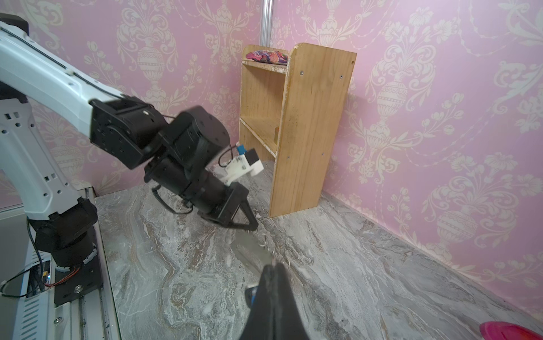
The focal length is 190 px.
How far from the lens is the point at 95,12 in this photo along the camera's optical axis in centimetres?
53.1

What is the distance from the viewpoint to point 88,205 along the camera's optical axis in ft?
1.357

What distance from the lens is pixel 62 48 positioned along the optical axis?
0.515 meters

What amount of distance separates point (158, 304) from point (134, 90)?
0.620 metres

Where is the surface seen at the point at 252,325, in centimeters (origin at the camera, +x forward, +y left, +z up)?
(6.1, 0.6, -4.7)

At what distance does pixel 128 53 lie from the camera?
0.608m

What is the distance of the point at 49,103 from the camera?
9.52 inches

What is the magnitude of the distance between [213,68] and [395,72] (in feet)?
2.194

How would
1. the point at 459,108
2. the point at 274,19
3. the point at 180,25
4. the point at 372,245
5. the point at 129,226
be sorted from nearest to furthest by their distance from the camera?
1. the point at 459,108
2. the point at 129,226
3. the point at 372,245
4. the point at 180,25
5. the point at 274,19

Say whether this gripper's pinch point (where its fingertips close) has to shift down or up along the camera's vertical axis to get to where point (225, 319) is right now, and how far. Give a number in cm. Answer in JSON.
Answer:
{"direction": "down", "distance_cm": 23.6}

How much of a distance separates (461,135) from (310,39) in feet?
1.899

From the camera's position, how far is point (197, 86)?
784 mm

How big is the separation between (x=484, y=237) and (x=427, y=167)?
0.211 meters

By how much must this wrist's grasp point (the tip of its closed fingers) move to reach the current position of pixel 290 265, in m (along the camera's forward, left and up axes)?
(0.404, -0.047, -0.194)

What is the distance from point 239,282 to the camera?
1.463 ft

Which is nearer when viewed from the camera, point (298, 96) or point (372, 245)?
point (298, 96)

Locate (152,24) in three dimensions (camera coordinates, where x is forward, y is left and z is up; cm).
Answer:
(62.2, 39.3, 43.0)

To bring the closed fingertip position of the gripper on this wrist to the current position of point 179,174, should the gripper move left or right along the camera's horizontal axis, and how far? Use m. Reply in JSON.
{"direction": "left", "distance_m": 0.133}

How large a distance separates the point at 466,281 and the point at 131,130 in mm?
829

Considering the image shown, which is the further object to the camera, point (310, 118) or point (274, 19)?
point (274, 19)

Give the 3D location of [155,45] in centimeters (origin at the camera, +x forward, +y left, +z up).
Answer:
(64.7, 39.8, 38.2)

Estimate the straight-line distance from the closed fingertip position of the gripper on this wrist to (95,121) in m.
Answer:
0.277

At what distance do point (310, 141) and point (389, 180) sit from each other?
1.035 feet

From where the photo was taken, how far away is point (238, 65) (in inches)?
34.23

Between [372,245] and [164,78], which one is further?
[164,78]

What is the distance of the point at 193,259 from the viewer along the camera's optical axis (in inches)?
18.91

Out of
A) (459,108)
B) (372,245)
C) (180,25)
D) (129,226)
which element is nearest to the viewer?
(459,108)
